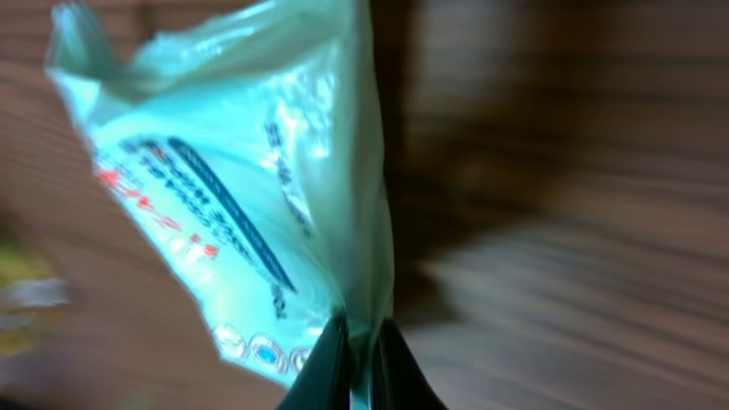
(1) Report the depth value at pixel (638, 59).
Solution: 6.4 centimetres
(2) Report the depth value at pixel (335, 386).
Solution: 6.4 centimetres
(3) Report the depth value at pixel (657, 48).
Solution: 6.3 centimetres
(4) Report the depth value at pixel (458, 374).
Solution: 12.1 centimetres
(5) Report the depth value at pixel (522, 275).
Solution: 9.4 centimetres
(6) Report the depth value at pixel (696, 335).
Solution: 8.6 centimetres
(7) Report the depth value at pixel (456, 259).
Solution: 9.9 centimetres
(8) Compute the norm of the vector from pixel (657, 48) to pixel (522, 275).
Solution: 5.6 centimetres
